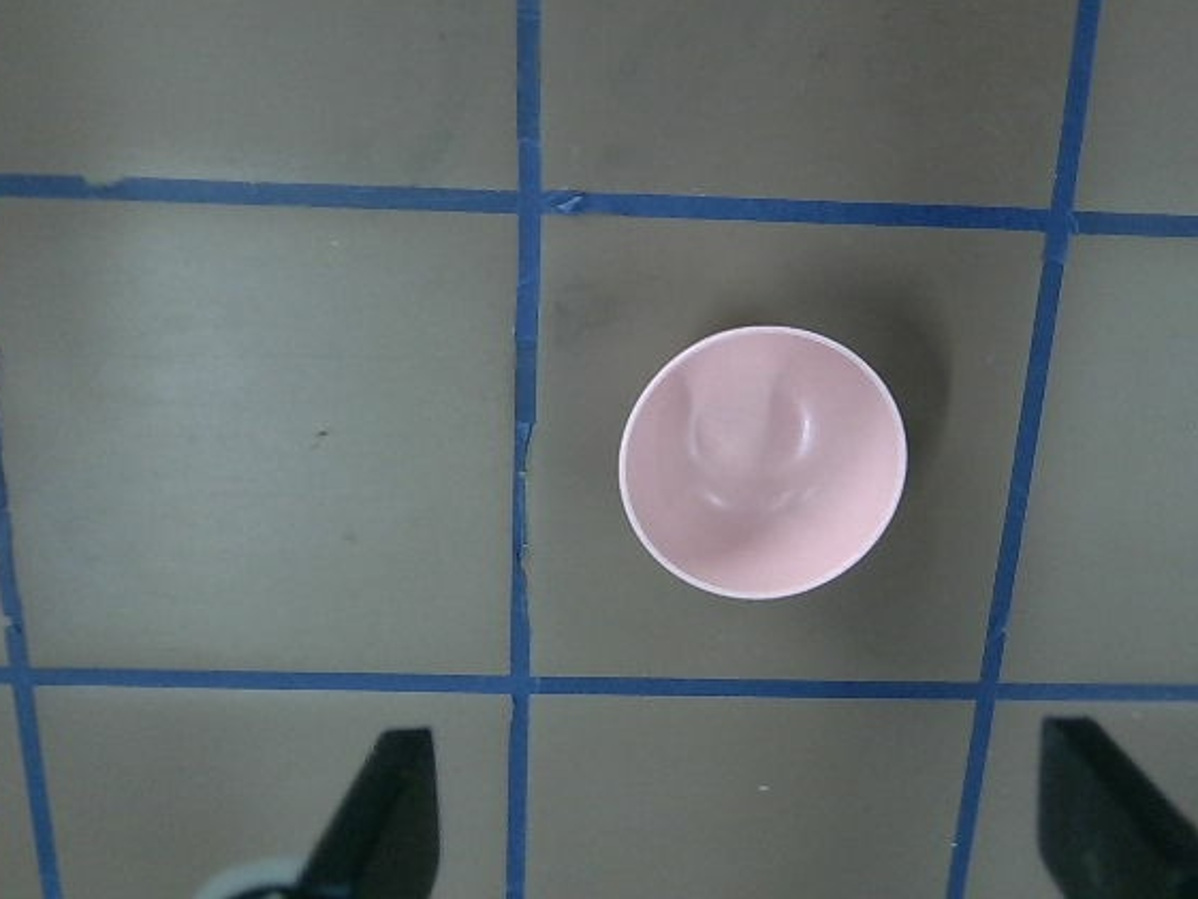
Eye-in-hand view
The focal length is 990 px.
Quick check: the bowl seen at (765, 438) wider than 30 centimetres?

no

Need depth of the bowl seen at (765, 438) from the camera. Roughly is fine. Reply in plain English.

The estimated depth of the bowl seen at (765, 438) from the camera is 18 inches.

